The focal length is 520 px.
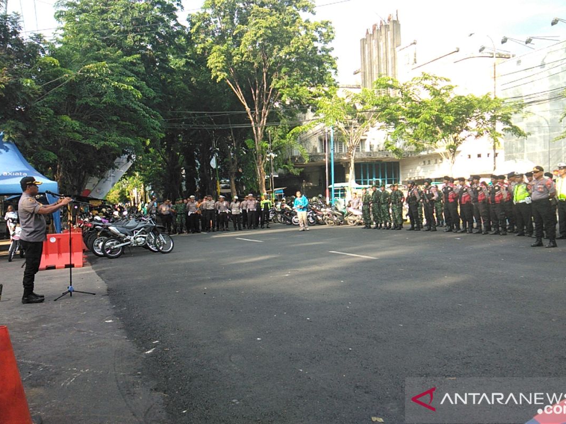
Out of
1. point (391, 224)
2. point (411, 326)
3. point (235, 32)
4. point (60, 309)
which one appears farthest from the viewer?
point (235, 32)

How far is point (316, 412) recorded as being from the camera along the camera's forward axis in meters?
3.50

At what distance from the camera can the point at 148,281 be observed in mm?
9600

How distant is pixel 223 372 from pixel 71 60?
65.8 ft

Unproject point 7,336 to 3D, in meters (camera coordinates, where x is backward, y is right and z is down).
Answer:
(-3.59, -1.89, 0.85)

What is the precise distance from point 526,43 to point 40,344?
1553 inches

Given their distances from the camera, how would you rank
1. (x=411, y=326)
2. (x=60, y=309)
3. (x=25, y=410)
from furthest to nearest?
1. (x=60, y=309)
2. (x=411, y=326)
3. (x=25, y=410)

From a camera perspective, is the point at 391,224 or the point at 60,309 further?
the point at 391,224

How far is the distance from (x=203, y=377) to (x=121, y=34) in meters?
26.0

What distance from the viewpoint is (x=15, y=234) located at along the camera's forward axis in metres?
15.1

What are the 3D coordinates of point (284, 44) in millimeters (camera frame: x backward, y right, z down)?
(-30502, 97, -9846)

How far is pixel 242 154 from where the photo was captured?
40051 millimetres

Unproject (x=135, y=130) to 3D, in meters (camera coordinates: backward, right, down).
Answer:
(-22.83, -6.44, -3.58)

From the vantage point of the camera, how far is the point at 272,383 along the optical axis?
4.06 m

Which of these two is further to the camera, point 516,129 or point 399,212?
point 516,129

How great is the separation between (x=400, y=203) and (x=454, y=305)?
14.8 meters

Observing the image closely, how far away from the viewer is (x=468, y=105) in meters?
28.9

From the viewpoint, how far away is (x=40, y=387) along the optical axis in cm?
426

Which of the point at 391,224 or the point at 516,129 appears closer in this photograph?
the point at 391,224

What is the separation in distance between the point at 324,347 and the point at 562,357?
2.03 metres

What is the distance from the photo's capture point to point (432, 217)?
63.7 ft

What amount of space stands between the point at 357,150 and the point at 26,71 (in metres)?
35.3

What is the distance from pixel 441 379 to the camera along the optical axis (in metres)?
3.96
